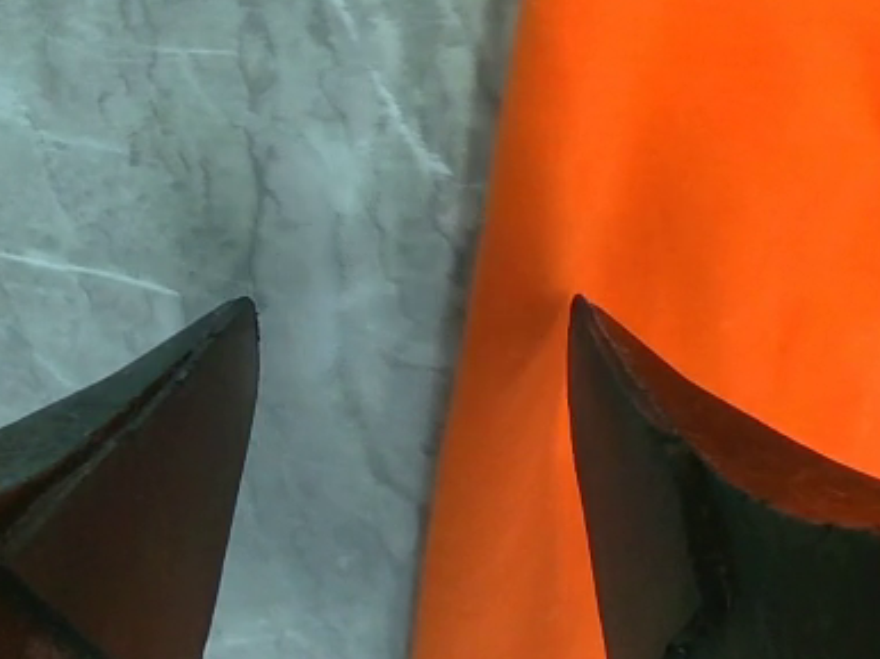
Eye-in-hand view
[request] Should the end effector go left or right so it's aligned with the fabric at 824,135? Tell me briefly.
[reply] Right!
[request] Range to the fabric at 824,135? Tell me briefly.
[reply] Roughly 15.1 centimeters from the viewpoint.
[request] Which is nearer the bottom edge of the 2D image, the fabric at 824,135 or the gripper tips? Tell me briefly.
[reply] The gripper tips are closer to the bottom edge than the fabric at 824,135.
